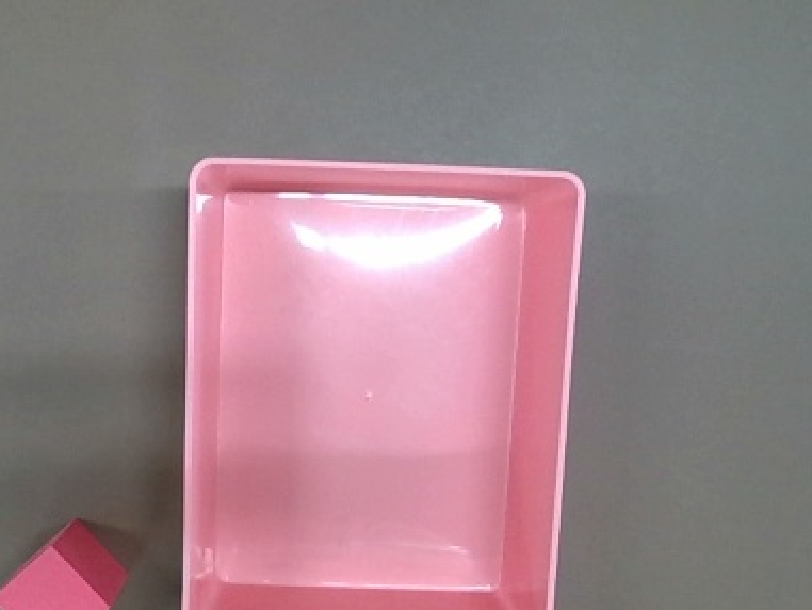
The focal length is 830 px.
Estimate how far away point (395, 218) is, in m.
0.593
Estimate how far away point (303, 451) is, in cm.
61.5
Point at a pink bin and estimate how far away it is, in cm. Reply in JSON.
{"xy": [384, 173], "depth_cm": 51.2}
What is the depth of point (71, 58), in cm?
58.1
